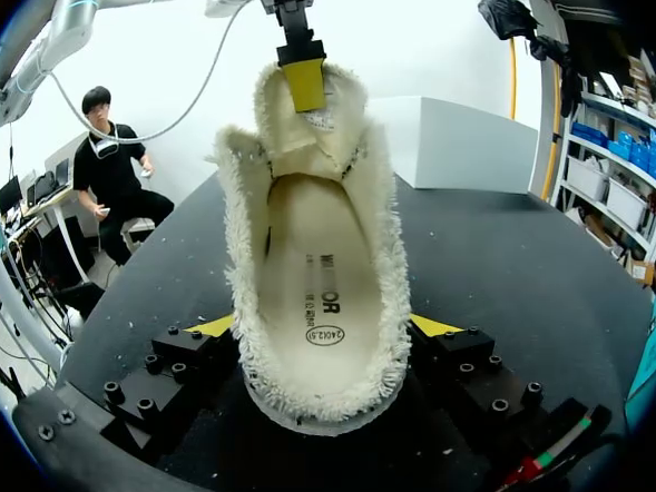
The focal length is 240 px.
What's the depth of the point at (508, 179) in this frame?
A: 6.7 inches
B: 13.1 inches
-> B
Estimate how far from the lens the point at (462, 109) is.
A: 4.8 inches
B: 22.0 inches
C: 10.3 inches
-> C
Which is farther from the spot the photo was taken from, the point at (156, 353) or the point at (144, 298)?
A: the point at (144, 298)
B: the point at (156, 353)
-> A
Range to the point at (427, 414)?
A: 3.2 inches
B: 2.3 inches
C: 4.6 inches
D: 6.5 inches
-> A
